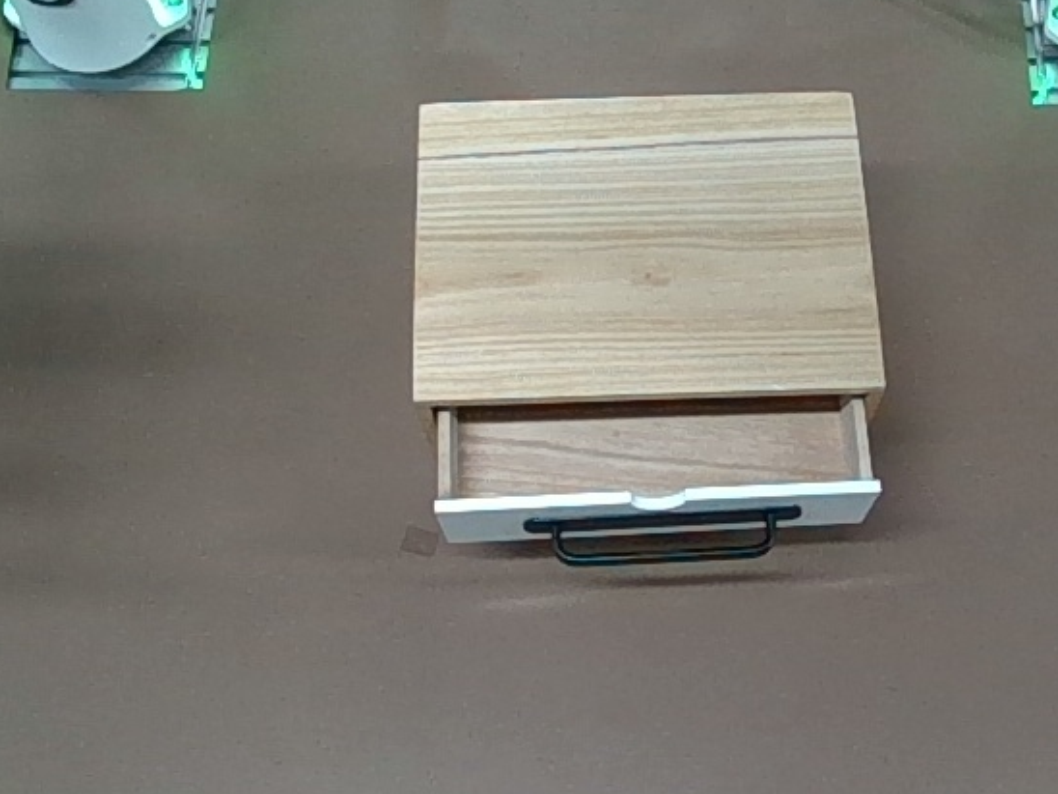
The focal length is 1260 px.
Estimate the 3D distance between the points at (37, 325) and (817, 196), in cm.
73.1
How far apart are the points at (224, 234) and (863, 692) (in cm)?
73.6
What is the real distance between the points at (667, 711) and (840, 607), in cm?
17.7
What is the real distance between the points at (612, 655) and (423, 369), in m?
0.306
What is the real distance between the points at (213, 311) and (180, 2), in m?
0.350
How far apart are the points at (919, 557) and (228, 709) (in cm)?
60.9
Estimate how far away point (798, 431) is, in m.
1.003
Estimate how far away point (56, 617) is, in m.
1.086
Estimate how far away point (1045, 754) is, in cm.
104.8
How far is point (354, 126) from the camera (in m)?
1.252
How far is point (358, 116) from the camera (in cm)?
125.7
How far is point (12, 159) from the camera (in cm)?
124.3
